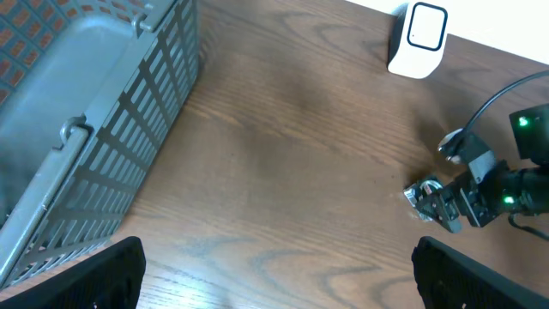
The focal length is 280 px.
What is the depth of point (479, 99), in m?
0.598
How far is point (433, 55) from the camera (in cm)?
52.9
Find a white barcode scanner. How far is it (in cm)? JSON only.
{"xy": [418, 38], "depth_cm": 52.8}
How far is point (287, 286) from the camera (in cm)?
45.0
